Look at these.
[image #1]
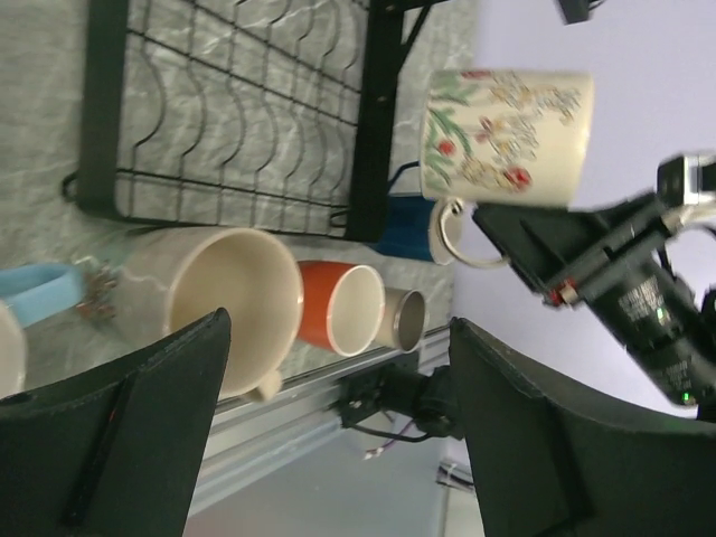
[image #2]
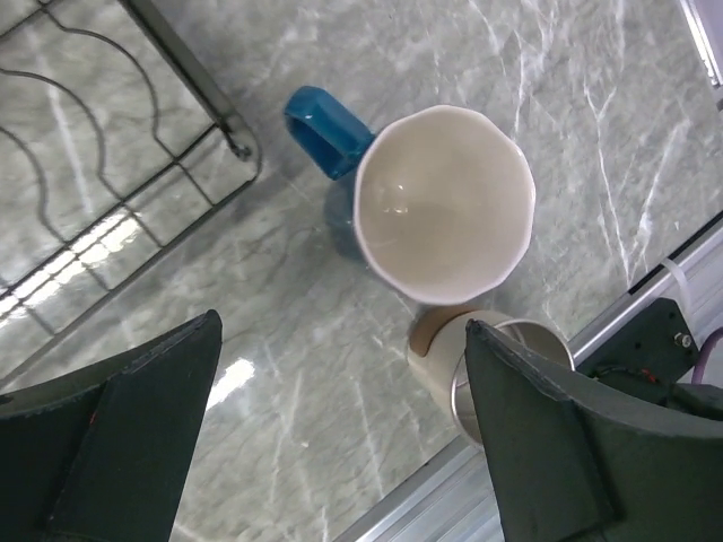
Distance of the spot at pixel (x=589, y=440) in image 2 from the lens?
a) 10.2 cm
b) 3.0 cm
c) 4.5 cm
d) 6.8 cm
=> d
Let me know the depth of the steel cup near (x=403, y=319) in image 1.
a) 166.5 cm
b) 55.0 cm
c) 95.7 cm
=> b
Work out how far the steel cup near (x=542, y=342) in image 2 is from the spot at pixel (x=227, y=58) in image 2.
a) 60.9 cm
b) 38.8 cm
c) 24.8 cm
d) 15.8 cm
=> c
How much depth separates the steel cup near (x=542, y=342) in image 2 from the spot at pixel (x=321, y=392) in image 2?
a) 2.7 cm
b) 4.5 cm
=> b
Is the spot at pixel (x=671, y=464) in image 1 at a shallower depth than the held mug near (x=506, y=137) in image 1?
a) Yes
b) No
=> a
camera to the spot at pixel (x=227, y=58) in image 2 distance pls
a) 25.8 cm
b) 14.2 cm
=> a
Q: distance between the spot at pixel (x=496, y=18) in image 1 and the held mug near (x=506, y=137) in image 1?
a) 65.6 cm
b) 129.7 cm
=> a
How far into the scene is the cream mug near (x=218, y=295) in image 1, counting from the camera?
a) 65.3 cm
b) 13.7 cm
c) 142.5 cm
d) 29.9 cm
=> d
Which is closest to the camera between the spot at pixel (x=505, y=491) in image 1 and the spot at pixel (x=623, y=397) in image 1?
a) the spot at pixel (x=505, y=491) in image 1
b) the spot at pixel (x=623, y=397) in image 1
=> a
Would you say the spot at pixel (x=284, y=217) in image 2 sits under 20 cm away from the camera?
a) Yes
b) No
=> b
